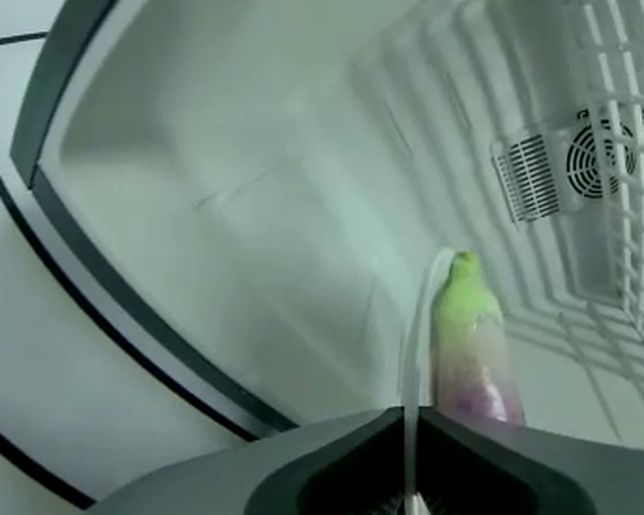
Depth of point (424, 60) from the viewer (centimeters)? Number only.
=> 20.0
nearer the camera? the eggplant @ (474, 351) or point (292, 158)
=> eggplant @ (474, 351)
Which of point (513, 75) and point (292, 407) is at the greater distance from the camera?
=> point (513, 75)
